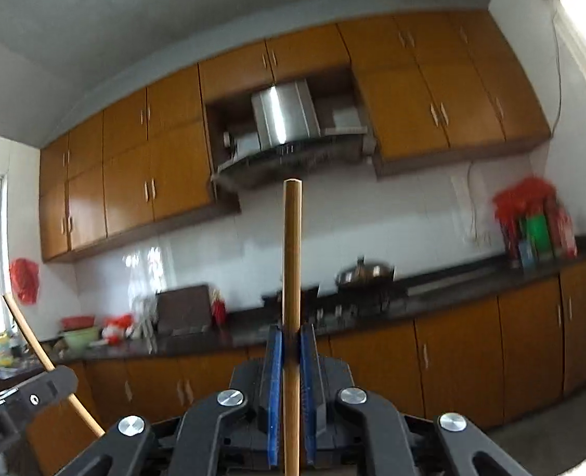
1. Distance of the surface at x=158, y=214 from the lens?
Maybe 177 cm.
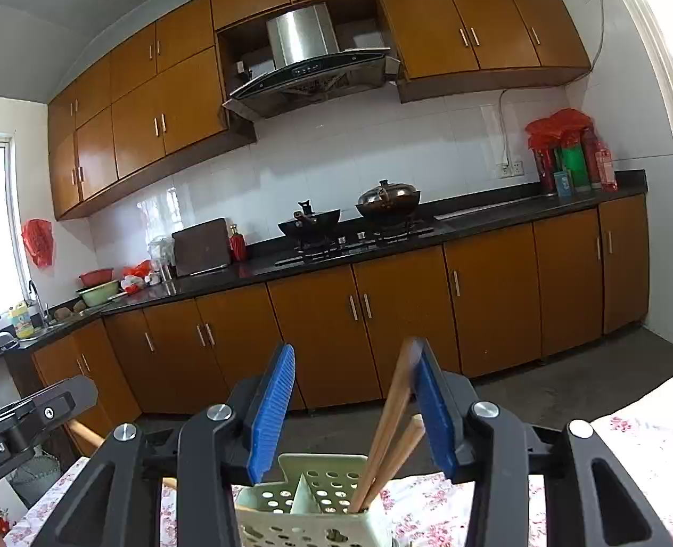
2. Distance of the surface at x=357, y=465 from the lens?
Maybe 23 cm.
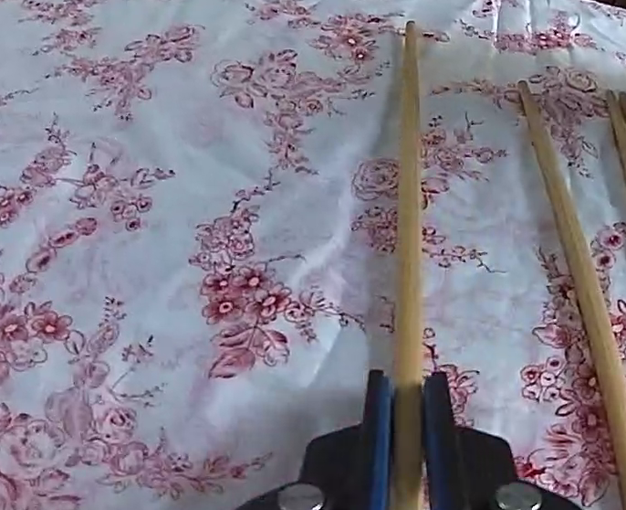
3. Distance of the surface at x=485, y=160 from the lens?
Maybe 18 cm.
